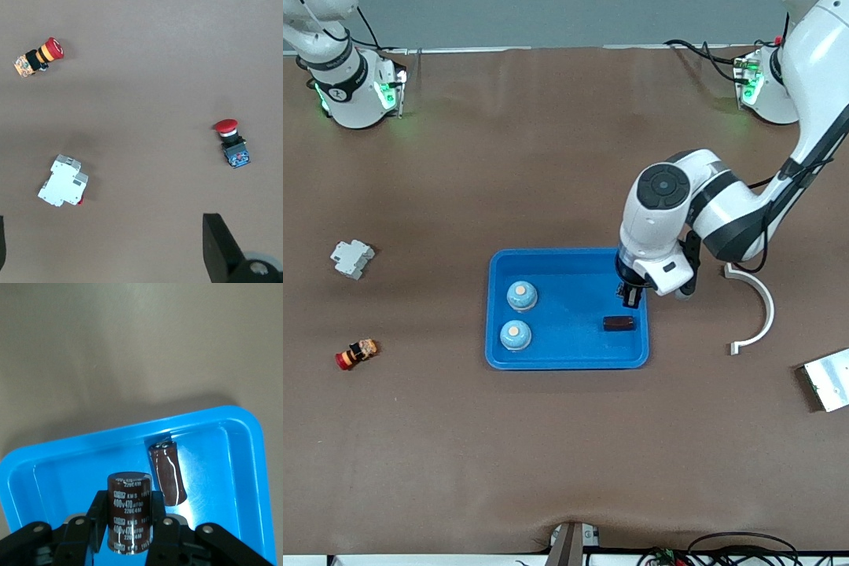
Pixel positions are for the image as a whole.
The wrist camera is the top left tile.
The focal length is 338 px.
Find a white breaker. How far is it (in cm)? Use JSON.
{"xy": [62, 181], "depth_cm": 56.6}
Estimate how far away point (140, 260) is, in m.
0.62
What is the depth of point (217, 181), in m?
0.60
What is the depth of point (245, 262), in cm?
11.0
